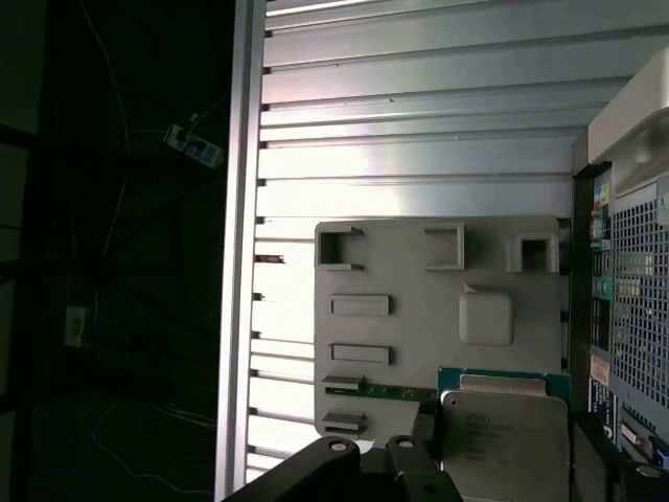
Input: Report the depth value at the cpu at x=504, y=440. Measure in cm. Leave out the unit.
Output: 15
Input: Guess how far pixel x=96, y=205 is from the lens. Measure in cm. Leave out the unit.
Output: 156
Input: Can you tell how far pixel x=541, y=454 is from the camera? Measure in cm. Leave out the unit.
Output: 15
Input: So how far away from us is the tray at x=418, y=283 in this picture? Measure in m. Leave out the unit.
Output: 0.36
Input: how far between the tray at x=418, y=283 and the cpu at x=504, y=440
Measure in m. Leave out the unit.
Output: 0.21
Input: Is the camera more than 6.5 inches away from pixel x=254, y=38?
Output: Yes.
